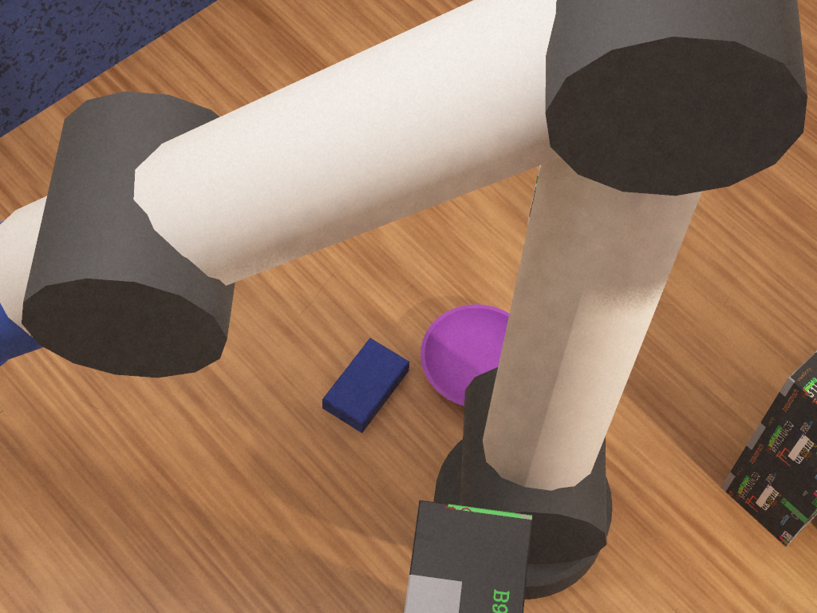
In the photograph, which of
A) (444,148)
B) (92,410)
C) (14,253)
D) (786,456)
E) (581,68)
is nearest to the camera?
(581,68)

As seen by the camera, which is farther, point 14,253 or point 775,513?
point 775,513

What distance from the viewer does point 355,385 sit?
3.251 feet

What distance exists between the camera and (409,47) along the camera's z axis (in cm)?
54.0

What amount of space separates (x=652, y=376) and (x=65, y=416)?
1.395ft

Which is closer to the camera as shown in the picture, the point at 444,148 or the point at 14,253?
the point at 444,148

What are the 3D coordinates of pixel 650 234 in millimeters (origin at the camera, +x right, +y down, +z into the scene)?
(102, -30, 587)

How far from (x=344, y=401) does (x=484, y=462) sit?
162 mm

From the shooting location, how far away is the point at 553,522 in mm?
835

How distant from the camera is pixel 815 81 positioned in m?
1.167

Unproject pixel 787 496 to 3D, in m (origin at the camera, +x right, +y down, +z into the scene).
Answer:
(0.250, 0.125, 0.917)

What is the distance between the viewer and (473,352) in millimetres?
1023

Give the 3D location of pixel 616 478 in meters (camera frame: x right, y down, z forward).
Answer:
(0.147, 0.121, 0.982)

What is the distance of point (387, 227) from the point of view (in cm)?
107.8

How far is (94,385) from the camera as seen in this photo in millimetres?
1002

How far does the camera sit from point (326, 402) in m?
0.986

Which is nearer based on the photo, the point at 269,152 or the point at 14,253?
the point at 269,152

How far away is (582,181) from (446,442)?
1.481 feet

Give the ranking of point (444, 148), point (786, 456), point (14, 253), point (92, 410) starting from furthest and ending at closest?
1. point (92, 410)
2. point (786, 456)
3. point (14, 253)
4. point (444, 148)

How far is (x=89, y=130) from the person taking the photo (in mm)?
628

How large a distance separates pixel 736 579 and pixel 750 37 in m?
0.572

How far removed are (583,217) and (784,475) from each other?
0.390 metres

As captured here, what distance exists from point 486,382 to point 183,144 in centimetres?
33.8
